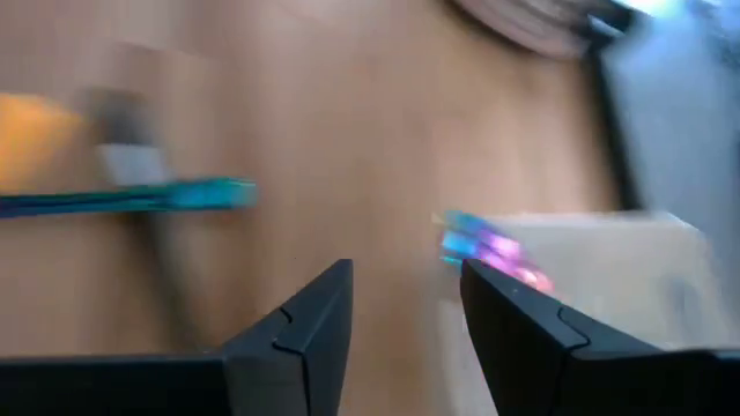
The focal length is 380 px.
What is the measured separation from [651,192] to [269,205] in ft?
1.215

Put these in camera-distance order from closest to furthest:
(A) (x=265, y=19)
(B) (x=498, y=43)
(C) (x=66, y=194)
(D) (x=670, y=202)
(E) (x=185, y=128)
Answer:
1. (C) (x=66, y=194)
2. (E) (x=185, y=128)
3. (A) (x=265, y=19)
4. (B) (x=498, y=43)
5. (D) (x=670, y=202)

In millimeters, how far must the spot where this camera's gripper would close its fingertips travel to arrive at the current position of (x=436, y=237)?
168

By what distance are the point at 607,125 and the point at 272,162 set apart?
33.6cm

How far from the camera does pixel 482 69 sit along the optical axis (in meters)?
0.333

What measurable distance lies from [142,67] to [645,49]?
1.701 feet

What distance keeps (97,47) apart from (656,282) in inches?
15.57

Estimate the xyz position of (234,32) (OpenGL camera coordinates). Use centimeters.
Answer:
(-9.9, 12.1, -25.6)

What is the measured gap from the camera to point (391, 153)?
27.8 centimetres

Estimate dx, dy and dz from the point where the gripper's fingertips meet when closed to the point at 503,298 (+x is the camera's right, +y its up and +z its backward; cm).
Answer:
(1.6, -0.1, 3.1)

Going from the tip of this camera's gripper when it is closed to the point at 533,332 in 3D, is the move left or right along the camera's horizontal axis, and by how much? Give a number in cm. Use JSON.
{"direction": "right", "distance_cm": 1.8}

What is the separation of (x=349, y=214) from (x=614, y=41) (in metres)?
0.353

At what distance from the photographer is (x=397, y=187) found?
0.273m

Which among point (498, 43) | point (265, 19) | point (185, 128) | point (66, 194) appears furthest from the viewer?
point (498, 43)

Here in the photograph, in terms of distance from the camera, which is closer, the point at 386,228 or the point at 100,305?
the point at 100,305

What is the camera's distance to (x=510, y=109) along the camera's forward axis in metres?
0.333

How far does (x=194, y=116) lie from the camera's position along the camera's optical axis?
0.232 m

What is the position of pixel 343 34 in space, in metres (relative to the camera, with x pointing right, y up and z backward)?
(-0.025, 0.135, -0.289)

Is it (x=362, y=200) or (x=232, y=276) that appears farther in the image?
(x=362, y=200)

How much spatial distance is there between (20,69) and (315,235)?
0.187 meters

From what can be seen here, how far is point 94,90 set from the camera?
0.215 m

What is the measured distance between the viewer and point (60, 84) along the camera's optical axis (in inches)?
8.25

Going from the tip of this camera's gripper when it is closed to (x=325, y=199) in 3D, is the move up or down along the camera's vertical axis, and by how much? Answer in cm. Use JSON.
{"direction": "up", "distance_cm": 2.4}

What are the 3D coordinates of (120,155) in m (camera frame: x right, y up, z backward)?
(-0.138, 0.028, -0.199)

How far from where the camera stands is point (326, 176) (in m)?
0.255

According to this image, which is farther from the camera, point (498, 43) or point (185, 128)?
point (498, 43)

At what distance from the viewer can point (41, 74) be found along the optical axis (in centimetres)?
20.7
